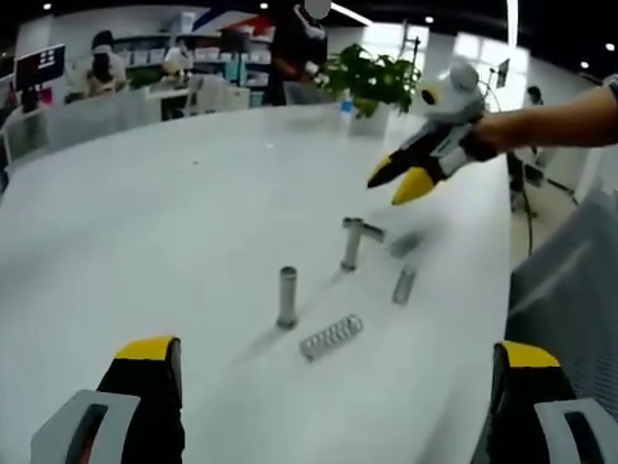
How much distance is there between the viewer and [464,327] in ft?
0.705

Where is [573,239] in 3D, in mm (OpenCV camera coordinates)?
(302, 14, 201)

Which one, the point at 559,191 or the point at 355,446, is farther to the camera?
the point at 559,191

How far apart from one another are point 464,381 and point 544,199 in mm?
4137

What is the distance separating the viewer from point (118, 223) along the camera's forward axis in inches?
12.51

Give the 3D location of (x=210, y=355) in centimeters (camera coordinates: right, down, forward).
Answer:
(-7.7, 9.5, 18.5)

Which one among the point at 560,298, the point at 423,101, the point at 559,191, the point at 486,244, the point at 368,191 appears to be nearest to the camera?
the point at 560,298

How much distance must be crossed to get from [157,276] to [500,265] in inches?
16.31

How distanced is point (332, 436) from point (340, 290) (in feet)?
0.467

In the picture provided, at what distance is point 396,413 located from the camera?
15.1 cm

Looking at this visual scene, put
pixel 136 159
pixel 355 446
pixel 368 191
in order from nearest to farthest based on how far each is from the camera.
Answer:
pixel 355 446, pixel 368 191, pixel 136 159

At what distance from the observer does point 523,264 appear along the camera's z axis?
27.9 cm

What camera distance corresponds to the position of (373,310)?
0.775ft

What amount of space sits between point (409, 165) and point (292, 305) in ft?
0.773

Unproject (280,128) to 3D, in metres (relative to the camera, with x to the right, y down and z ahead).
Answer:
(-0.102, -0.340, 0.856)

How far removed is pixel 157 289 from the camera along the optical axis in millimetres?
233

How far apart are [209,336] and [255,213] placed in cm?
20.5

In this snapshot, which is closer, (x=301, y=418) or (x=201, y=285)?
(x=301, y=418)

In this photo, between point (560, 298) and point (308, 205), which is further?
point (308, 205)

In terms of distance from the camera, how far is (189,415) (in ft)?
0.455

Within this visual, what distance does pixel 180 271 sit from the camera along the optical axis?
259 millimetres

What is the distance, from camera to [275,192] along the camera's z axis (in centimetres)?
43.2

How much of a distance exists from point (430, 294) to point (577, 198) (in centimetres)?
474.5
